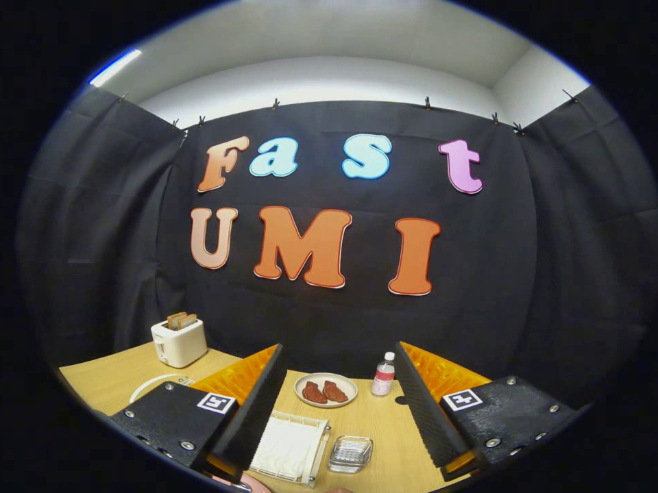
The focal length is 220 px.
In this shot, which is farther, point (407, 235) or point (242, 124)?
point (242, 124)

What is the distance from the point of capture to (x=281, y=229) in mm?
780

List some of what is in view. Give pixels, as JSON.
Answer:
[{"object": "white dish rack", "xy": [290, 448]}, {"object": "wooden table", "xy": [386, 438]}]

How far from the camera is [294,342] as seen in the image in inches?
29.07

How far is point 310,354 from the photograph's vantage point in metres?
0.723

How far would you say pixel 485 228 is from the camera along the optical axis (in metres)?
0.654

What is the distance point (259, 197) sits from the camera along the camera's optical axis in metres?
0.816

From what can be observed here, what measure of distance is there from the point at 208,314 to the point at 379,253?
2.489ft

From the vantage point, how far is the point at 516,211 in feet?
2.080

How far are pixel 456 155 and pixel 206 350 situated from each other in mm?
1274

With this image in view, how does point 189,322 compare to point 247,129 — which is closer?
point 189,322

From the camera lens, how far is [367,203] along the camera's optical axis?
73.6 centimetres

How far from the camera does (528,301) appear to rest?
1.901ft

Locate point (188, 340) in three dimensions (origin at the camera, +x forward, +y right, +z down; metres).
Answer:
(0.554, -0.456, 0.337)

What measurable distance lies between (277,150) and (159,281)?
877 millimetres

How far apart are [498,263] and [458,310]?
246mm

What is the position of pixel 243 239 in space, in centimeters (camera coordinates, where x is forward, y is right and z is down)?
(81.0, -32.4, -3.0)

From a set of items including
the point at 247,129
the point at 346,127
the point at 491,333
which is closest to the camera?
the point at 491,333
